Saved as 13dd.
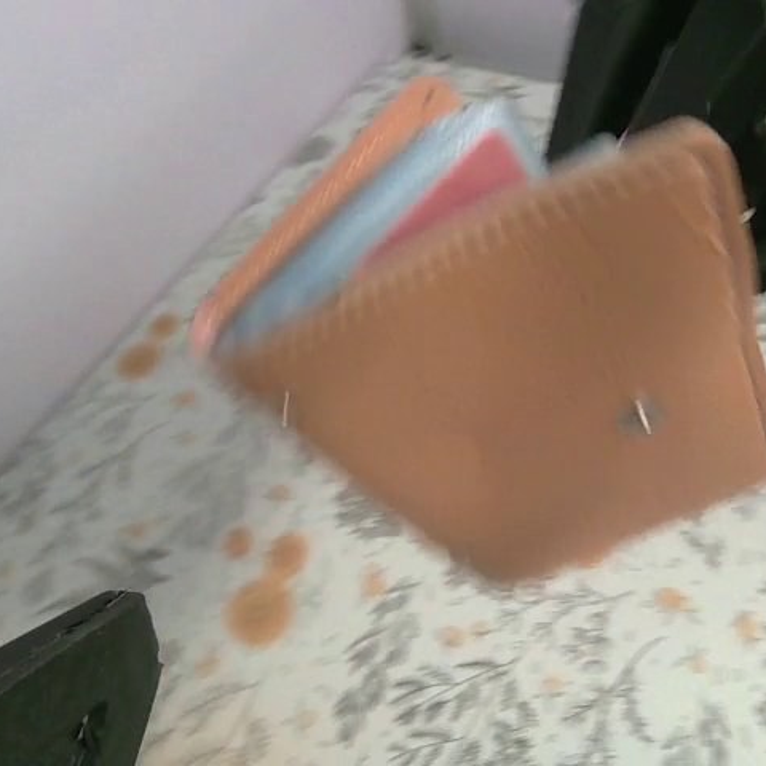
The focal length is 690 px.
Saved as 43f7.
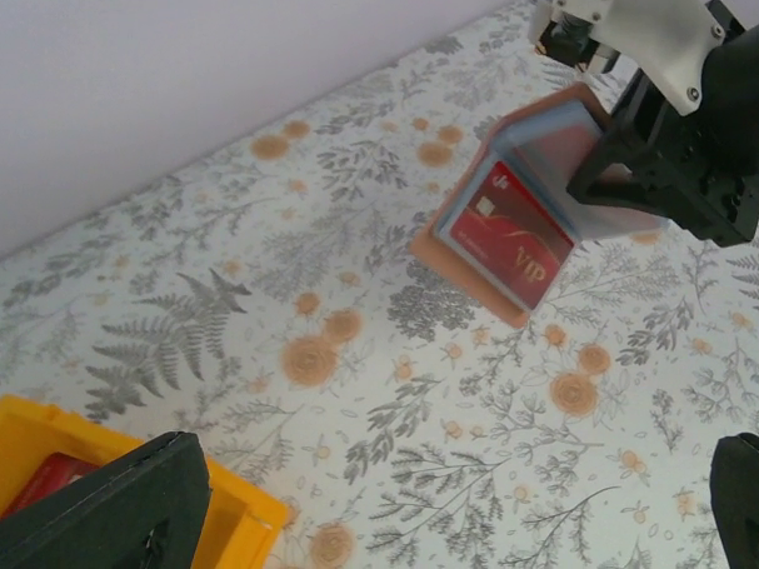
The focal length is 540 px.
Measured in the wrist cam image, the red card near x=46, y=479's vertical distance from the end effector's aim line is 192 mm down.
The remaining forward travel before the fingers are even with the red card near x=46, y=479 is 174 mm.
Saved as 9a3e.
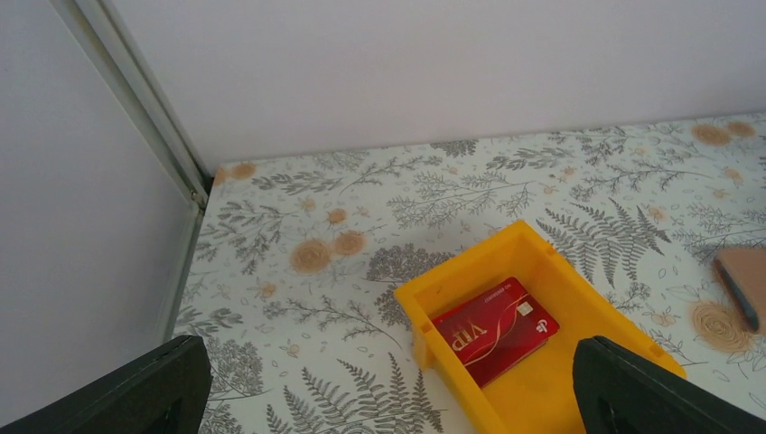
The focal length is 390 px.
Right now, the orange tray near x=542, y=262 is 228 mm from the gripper tips.
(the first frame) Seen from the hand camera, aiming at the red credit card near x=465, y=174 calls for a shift up.
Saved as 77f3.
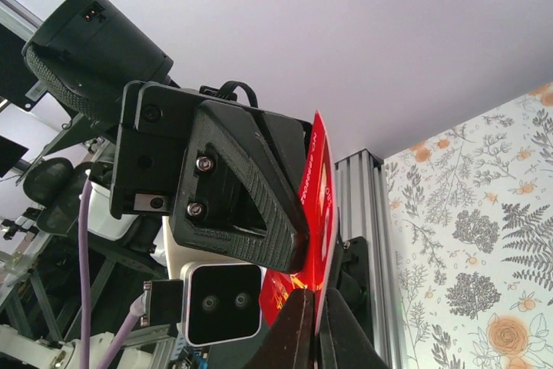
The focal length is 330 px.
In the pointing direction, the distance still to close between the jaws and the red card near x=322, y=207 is 9 mm.
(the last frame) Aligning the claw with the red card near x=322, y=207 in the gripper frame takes 0 mm to the right and 27 mm up.
